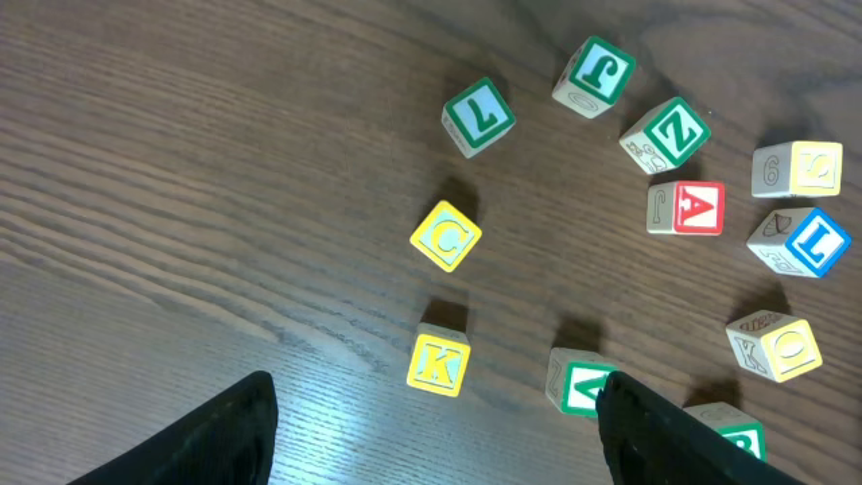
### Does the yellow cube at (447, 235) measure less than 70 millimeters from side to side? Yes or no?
Yes.

